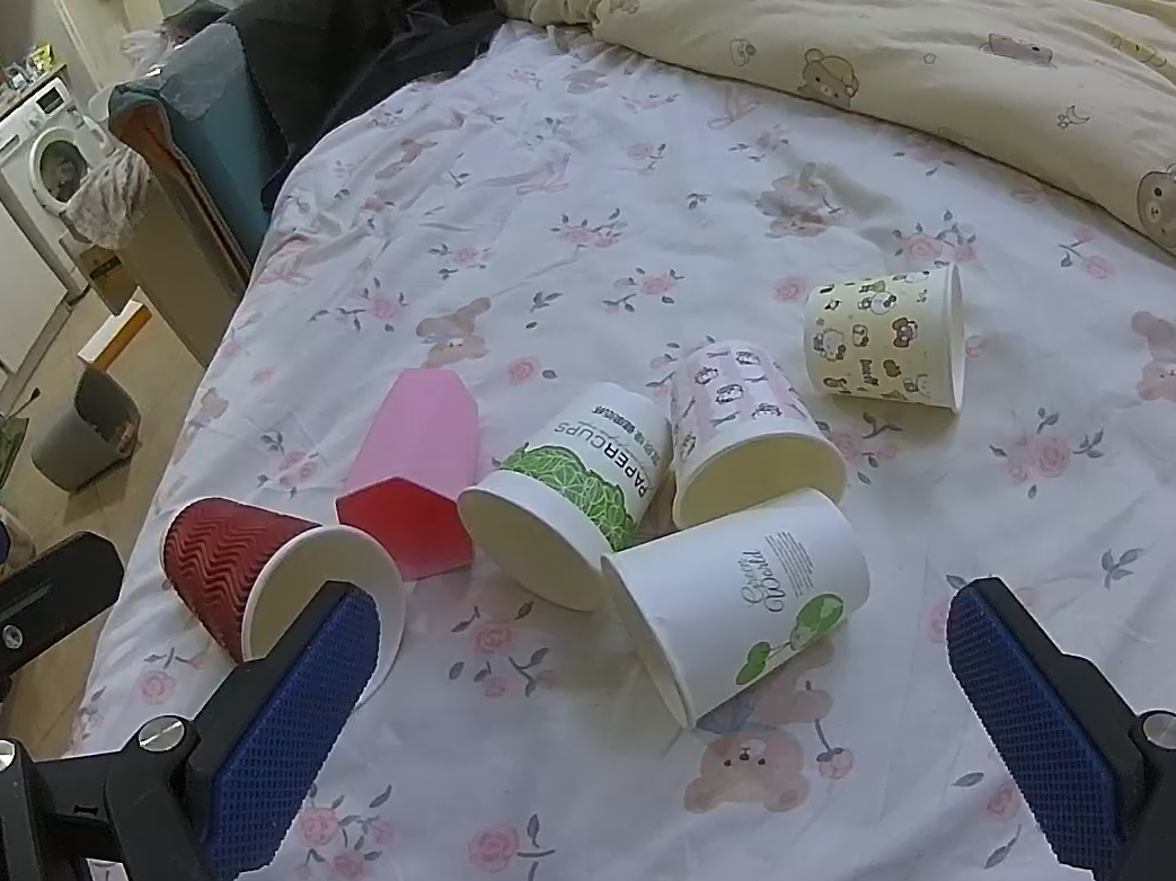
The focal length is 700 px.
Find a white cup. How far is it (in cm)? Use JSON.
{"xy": [718, 603], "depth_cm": 21.6}
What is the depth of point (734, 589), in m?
0.219
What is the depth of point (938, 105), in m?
0.431
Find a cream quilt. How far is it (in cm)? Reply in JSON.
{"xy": [1156, 43], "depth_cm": 40.8}
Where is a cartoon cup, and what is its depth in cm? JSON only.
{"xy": [887, 338], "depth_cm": 29.8}
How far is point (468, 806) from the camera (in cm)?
23.3
